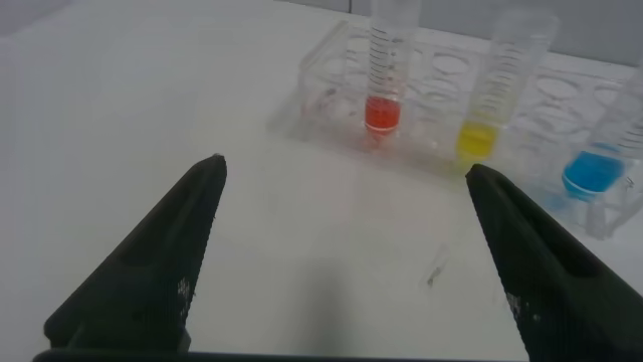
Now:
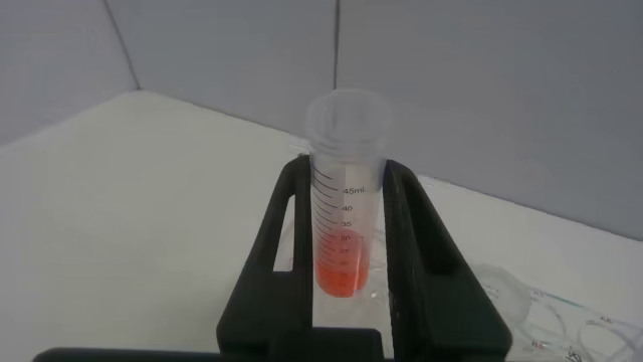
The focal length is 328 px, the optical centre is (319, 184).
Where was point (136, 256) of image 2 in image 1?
[172, 104]
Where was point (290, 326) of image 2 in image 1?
on the gripper
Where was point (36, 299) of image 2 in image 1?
[91, 137]
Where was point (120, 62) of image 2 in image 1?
out of view
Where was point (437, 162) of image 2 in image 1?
[450, 15]
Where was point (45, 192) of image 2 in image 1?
[72, 64]
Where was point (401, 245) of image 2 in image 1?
on the gripper
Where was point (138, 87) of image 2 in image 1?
out of view
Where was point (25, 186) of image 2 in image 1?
[51, 60]
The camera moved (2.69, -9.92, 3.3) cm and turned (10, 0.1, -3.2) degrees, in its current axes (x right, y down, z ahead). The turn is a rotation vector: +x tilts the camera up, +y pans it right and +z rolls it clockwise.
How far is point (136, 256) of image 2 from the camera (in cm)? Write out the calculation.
Match in image 1: (172, 104)
Lens distortion: small
Without the rotation = (172, 104) rotated by (-10, -0.1, 3.2) degrees = (179, 155)
Disparity in y = 155 - 256 = -101 px
Pixels from centre = 155 - 184 = -29 px
Depth = (focal length * move down - pixels from centre * move ahead) / disparity = (328 * (-9.92) - (-29) * 3.3) / (-101) = (-3253.76 - (-95.7)) / (-101) = -3158.06 / (-101) = 31.3 cm
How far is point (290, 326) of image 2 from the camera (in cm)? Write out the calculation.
Match in image 1: it moves with the camera, so can't triangulate
Depth by eye: about 6.8 cm
